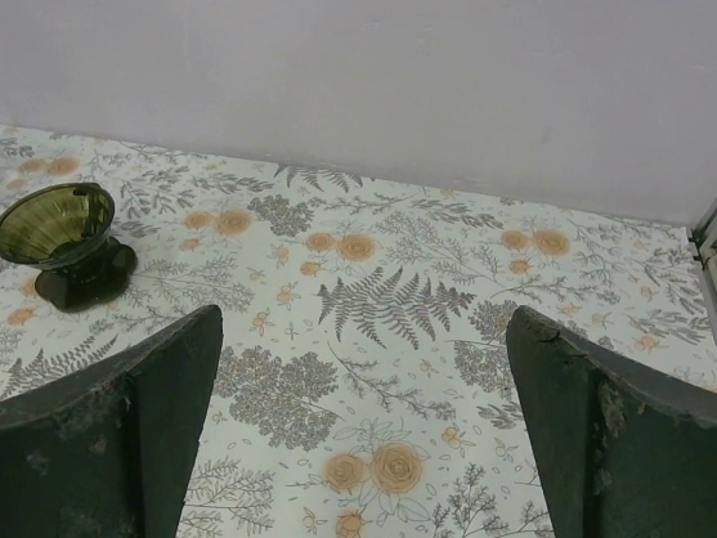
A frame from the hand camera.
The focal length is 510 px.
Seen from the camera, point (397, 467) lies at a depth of 0.40 meters.
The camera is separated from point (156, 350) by 0.11 meters.
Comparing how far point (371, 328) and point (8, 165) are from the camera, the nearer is point (371, 328).
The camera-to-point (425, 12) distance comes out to 0.48 meters.
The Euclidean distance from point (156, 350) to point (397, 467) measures 0.33 meters.
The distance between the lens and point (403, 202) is 0.60 meters.
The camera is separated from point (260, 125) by 0.62 meters.
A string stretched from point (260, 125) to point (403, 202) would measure 0.20 meters.
